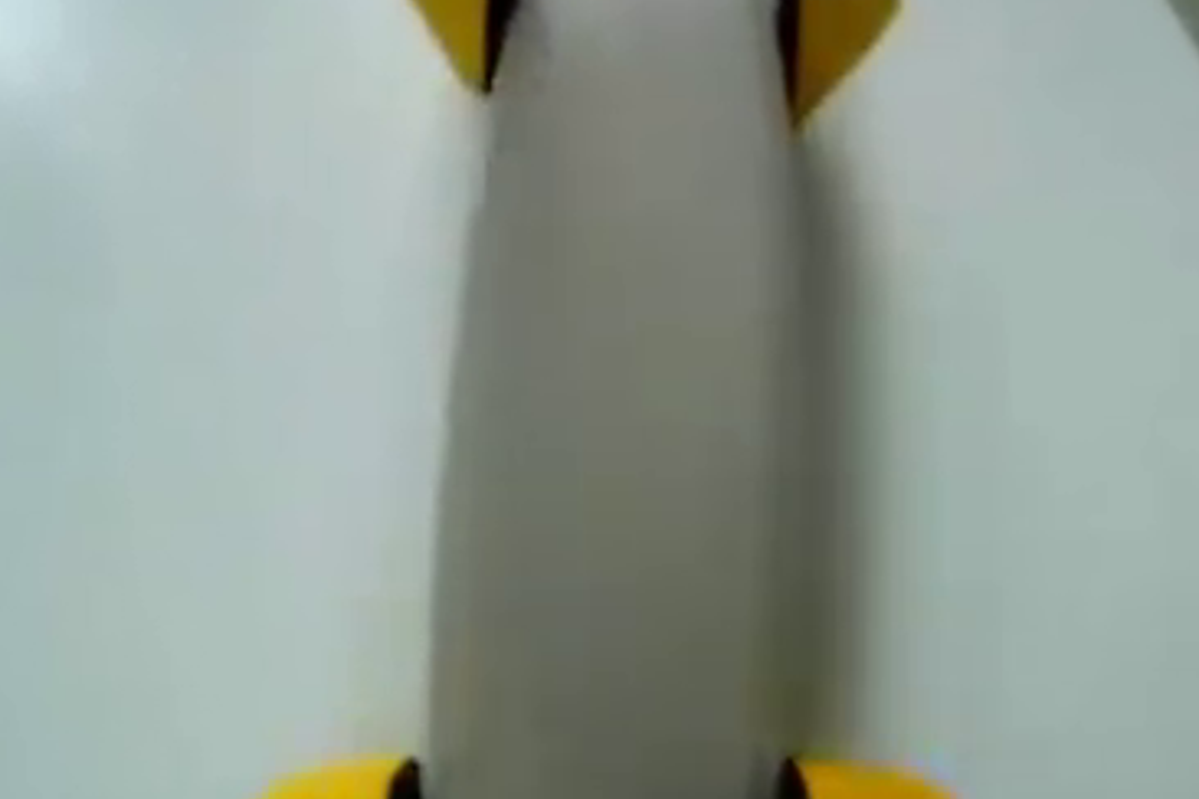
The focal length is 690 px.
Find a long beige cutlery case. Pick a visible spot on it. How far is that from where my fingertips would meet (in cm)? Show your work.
Where the fingertips would meet: at (591, 725), depth ≈ 12.4 cm
Long beige cutlery case: at (617, 440), depth ≈ 10.1 cm
Forward = object depth − fingertip depth = 10.1 − 12.4 = -2.3 cm
Right of the fingertips ≈ 0.4 cm
Down from the fingertips ≈ -5.4 cm
Total distance = √(forward² + right² + down²) = √((-2.3)² + 0.4² + (-5.4)²) = 5.9 cm
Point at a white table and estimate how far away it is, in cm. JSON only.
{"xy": [93, 407], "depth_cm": 13.4}
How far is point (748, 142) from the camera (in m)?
0.107
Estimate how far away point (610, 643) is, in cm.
9.7
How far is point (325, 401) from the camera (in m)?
0.134
